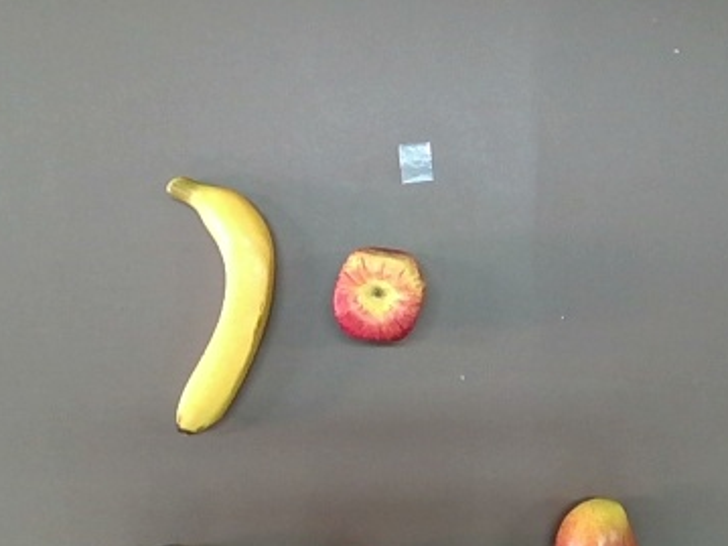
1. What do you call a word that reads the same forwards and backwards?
A palindrome
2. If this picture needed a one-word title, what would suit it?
Fruit
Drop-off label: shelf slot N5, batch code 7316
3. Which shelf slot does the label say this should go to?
Slot N5
4. Find the distance between the banana @ (232, 305) and pixel (325, 346). I need it in millimetres.
79
5. Find the depth of the apple @ (382, 297). I need it in millimetres.
544
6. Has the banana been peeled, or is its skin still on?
Skin still on
7. Please verify whether the lens is less than 1000 millimetres from pixel (268, 128).
yes
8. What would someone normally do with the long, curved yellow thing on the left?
Eat it as a snack
9. i need the depth for the banana @ (232, 305)
I need it in millimetres.
580
